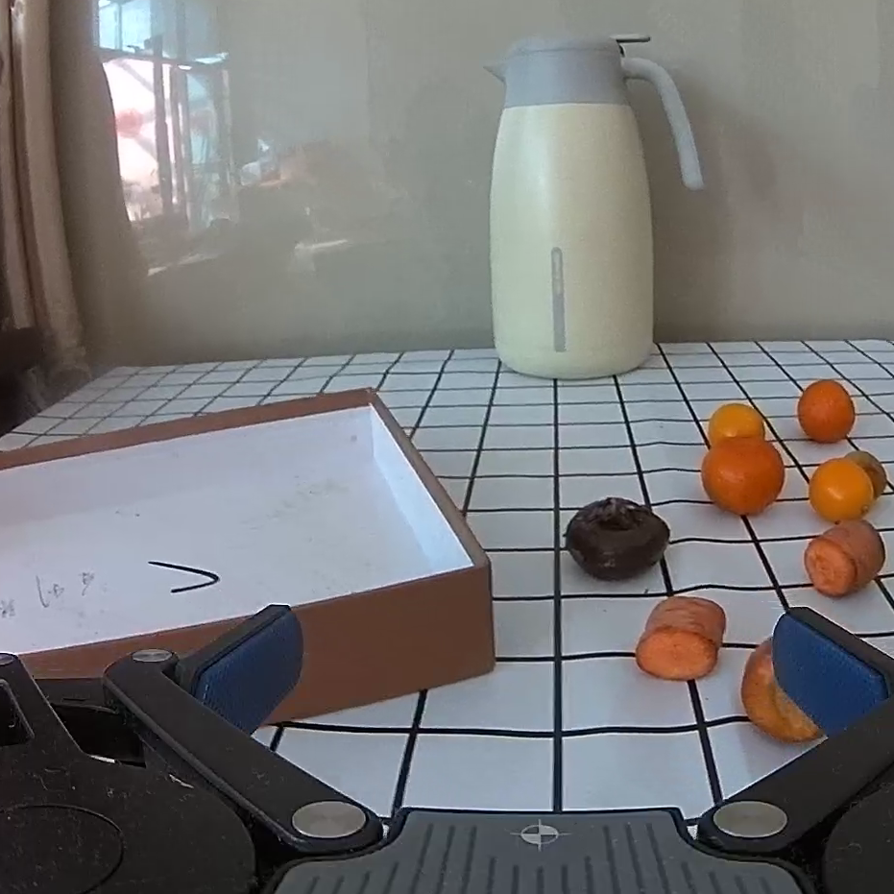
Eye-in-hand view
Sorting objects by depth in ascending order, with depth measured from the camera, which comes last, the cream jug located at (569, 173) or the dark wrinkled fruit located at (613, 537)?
The cream jug.
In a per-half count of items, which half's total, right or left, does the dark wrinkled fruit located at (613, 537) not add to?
Left.
